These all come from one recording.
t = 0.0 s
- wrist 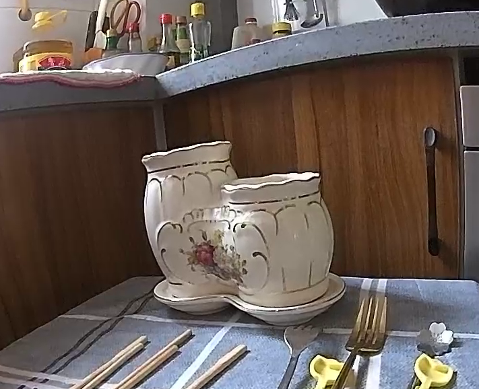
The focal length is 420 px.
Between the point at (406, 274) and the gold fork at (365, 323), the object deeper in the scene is the point at (406, 274).
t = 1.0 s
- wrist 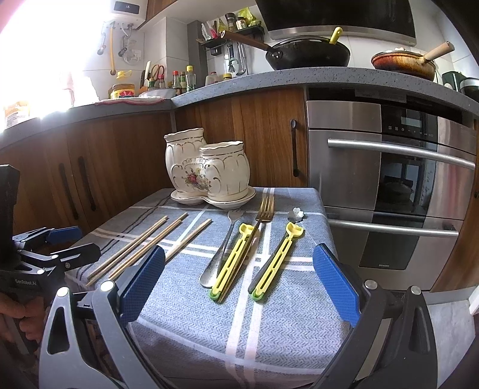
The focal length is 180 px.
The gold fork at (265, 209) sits 0.318 m from the camera.
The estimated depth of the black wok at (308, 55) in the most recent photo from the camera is 0.459 m.
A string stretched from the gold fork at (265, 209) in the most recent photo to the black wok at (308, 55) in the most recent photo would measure 0.561 m.
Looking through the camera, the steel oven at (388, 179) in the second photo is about 0.355 m away.
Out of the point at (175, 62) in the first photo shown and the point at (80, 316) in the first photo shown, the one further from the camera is the point at (175, 62) in the first photo shown.
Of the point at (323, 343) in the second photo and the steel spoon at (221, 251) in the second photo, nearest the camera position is the point at (323, 343) in the second photo.
